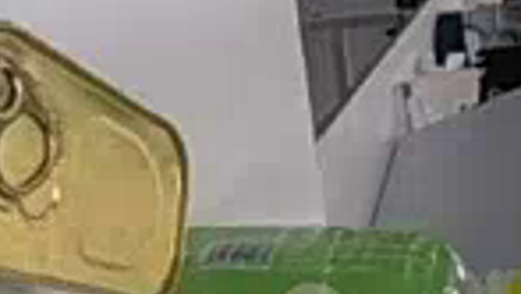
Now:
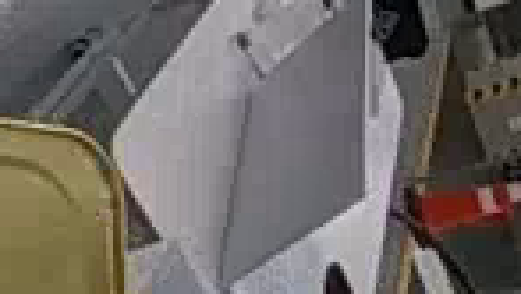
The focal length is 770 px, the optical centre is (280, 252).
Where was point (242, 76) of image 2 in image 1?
[397, 123]
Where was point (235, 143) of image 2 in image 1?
[379, 185]
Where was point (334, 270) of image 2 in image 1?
out of view
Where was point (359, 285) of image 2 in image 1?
out of view
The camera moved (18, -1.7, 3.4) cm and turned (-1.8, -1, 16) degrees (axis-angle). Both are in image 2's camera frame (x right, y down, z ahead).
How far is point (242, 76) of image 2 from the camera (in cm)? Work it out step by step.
Match in image 1: (397, 123)
Lens distortion: small
Without the rotation = (397, 123) rotated by (1.8, 1, -16) degrees = (368, 69)
Parallax in x = 368 - 242 = 126 px
Pixels from centre = 368 - 280 = 88 px
Depth = (focal length · move right - pixels from centre · move ahead) / parallax = (770 · 18 - 88 · 3.4) / 126 = (13860 - 299.2) / 126 = 13560.8 / 126 = 107.6 cm
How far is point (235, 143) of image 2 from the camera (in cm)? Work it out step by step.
Match in image 1: (379, 185)
Lens distortion: small
Without the rotation = (379, 185) rotated by (1.8, 1, -16) degrees = (367, 134)
Parallax in x = 367 - 235 = 132 px
Pixels from centre = 367 - 280 = 87 px
Depth = (focal length · move right - pixels from centre · move ahead) / parallax = (770 · 18 - 87 · 3.4) / 132 = (13860 - 295.8) / 132 = 13564.2 / 132 = 102.8 cm
